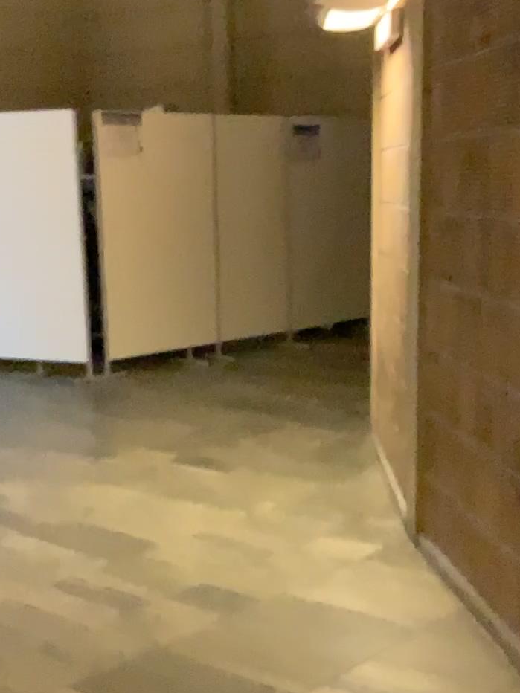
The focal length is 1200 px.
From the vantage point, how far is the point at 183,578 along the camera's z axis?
4.35m

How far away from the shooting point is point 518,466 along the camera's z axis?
11.9 feet

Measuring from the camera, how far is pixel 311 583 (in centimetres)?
429

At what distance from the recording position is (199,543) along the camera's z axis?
15.4 ft

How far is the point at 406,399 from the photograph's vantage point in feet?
16.3

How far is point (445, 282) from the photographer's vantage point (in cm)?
443

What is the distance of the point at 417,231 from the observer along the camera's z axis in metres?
4.82
